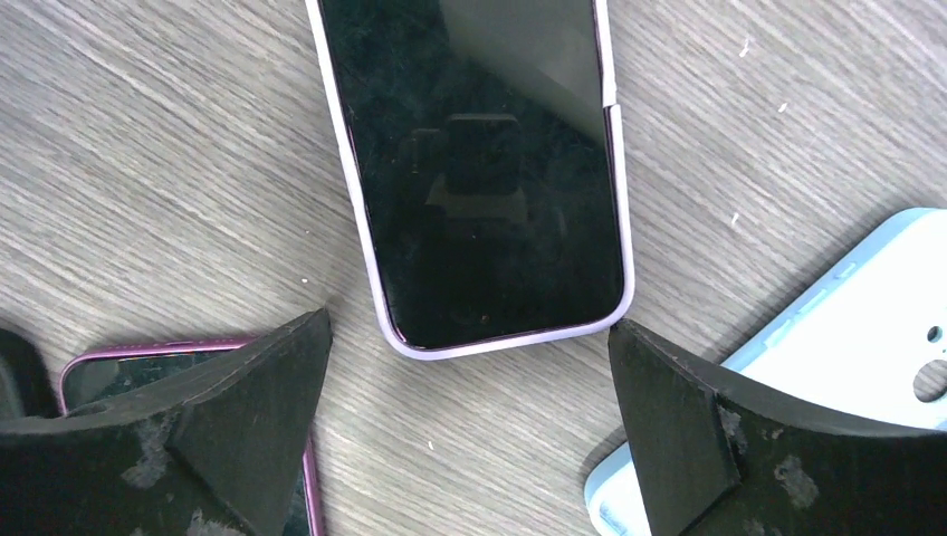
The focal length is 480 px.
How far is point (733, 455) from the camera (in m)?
0.077
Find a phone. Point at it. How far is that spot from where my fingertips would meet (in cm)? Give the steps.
Where the fingertips would meet: pixel (466, 324), depth ≈ 14.9 cm
Phone: pixel (475, 111), depth ≈ 12.9 cm
Forward = object depth - fingertip depth = 12.9 - 14.9 = -2.0 cm
Right of the fingertips ≈ 0.3 cm
Down from the fingertips ≈ -5.9 cm
Total distance = √(forward² + right² + down²) = √((-2.0)² + 0.3² + (-5.9)²) = 6.2 cm
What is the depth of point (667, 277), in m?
0.155
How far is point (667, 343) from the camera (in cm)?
11.5
